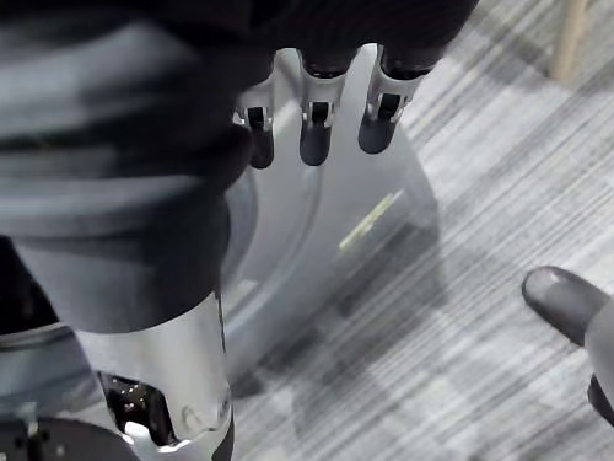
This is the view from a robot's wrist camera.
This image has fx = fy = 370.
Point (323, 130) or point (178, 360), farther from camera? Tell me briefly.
point (323, 130)

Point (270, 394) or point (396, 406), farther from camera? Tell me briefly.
point (270, 394)

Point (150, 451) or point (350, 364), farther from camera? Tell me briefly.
point (350, 364)

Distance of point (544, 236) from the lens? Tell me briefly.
Somewhere near 20.9 in.

